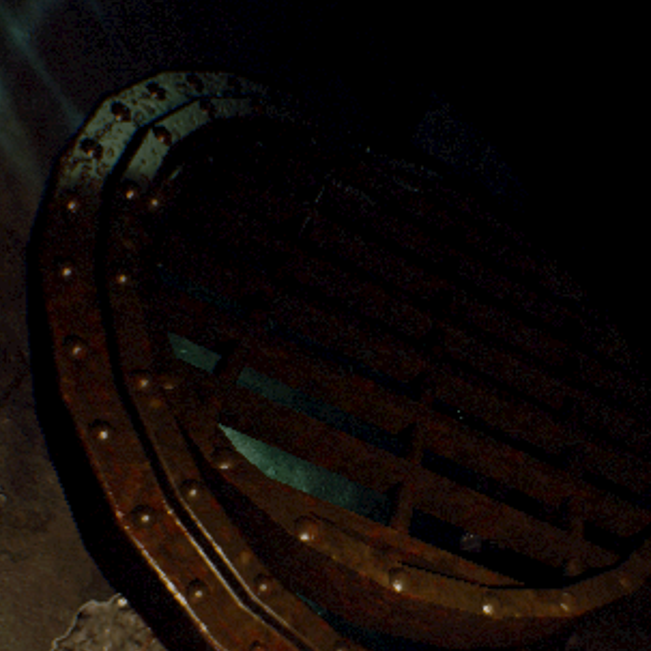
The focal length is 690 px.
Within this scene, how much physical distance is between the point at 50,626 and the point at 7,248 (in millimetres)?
1059

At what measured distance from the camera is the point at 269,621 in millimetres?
1989

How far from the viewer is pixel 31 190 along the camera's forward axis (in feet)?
7.53

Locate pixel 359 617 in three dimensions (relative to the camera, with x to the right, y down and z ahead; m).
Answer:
(0.11, 0.93, 2.05)

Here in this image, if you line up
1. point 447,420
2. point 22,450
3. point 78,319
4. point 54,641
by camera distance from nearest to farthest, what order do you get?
point 54,641, point 22,450, point 78,319, point 447,420

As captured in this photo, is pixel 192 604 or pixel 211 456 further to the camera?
pixel 211 456

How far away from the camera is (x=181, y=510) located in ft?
6.48

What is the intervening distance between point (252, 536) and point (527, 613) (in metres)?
0.90

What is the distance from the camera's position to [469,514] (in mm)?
2370

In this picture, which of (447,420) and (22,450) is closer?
(22,450)

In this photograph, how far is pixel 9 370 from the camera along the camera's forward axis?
6.69ft

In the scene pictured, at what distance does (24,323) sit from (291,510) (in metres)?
0.92

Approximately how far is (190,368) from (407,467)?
2.60 ft

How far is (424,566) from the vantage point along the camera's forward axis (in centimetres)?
212

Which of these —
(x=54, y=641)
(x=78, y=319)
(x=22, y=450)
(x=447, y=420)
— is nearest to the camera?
(x=54, y=641)

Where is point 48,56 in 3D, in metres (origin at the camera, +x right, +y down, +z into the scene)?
(-0.83, -0.79, 2.47)

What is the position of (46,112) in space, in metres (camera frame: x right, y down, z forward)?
(-0.83, -0.62, 2.42)

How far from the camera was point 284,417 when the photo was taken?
2.31m

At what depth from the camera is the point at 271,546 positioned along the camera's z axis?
2.02m

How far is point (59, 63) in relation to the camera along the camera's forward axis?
8.25 ft

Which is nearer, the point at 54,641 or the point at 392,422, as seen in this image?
the point at 54,641

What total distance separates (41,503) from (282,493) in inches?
25.3

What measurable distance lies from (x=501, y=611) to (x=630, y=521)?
957 millimetres
